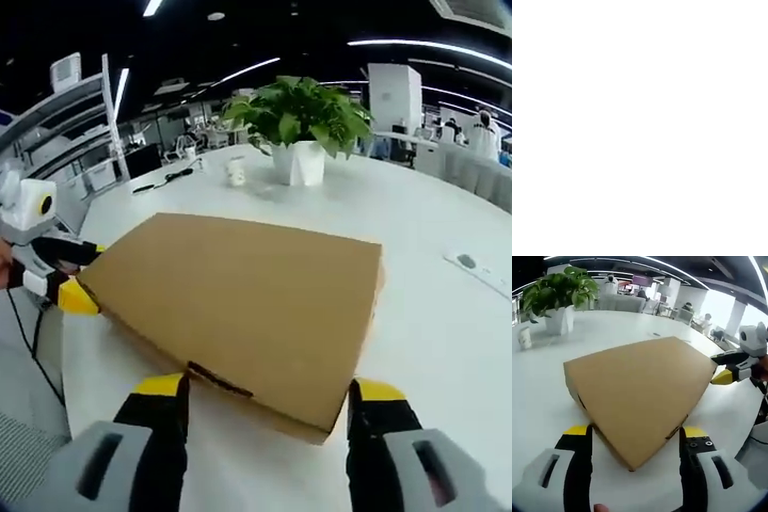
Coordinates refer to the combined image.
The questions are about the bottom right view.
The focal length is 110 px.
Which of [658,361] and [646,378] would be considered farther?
[658,361]

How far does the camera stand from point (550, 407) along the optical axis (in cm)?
16.2

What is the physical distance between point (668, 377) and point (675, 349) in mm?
107

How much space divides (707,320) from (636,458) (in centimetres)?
422.6

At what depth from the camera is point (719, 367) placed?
45.8 centimetres

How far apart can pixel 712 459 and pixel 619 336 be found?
470 millimetres

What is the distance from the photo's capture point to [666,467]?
0.142 meters

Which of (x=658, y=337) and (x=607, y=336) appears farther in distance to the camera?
(x=658, y=337)

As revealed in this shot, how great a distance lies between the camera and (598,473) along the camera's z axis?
0.379 feet

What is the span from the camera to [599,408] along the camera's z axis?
0.100m

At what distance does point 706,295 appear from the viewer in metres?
3.557

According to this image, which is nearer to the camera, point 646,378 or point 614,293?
point 646,378

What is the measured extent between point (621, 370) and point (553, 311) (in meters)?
0.413

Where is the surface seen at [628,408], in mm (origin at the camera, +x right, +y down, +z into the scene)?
(-10, 24, 107)

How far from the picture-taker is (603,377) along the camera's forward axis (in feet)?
0.416

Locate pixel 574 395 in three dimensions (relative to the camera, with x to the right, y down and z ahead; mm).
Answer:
(-82, 16, 126)

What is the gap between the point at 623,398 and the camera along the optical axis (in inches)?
4.49
